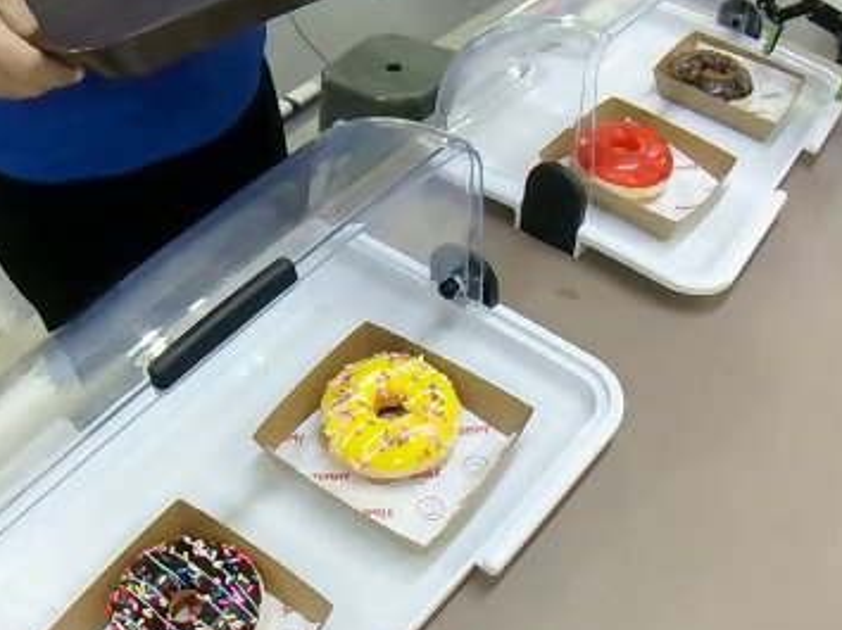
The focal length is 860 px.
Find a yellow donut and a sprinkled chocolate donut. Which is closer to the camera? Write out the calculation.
Yellow donut: at (386, 410), depth ≈ 57.9 cm
Sprinkled chocolate donut: at (186, 605), depth ≈ 49.7 cm
Comparison: 49.7 < 57.9
Closer: sprinkled chocolate donut
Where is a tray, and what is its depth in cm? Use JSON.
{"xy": [27, 564], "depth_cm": 56.8}
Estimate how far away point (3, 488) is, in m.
0.385
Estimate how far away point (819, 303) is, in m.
0.624
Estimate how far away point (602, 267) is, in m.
0.667
